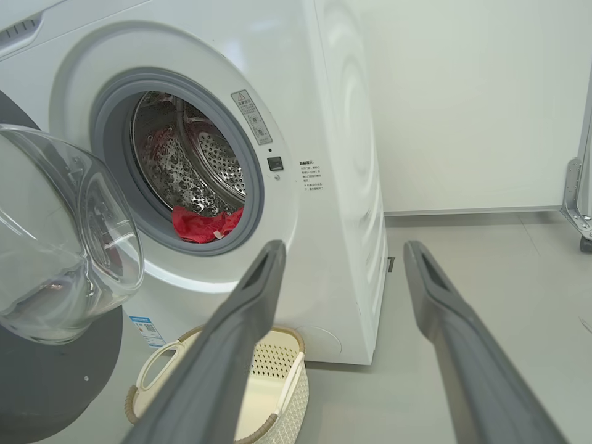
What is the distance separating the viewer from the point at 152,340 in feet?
2.549

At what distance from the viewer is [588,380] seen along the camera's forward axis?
17.54 inches

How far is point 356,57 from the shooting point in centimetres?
60.5

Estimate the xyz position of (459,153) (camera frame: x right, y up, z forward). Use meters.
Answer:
(0.489, 0.209, 0.869)

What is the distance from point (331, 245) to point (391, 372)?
320 millimetres

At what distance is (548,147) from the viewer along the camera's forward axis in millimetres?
778

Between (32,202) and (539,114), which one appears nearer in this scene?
(32,202)

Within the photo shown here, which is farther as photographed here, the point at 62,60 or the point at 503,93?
the point at 503,93

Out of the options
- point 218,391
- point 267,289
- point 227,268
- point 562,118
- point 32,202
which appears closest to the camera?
point 218,391

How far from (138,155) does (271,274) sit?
0.650m

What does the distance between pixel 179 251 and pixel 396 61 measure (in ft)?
2.397

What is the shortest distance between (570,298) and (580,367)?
20.4 centimetres

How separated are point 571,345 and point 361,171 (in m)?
0.547

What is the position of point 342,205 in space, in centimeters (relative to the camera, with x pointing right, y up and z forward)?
(7.1, 2.6, 45.6)

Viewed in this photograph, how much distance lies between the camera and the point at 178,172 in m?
0.697

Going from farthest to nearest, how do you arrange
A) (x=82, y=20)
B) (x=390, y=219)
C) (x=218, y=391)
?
(x=390, y=219) → (x=82, y=20) → (x=218, y=391)

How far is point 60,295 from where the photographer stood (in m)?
0.358

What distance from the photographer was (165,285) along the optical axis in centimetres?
65.2

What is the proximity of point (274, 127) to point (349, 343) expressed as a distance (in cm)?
41.5

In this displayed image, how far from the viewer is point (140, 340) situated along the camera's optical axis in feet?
2.899

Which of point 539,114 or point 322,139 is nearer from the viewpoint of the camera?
point 322,139

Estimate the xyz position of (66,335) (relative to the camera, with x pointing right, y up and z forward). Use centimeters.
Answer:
(-27.2, -13.6, 37.6)

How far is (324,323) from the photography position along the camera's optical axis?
565 mm
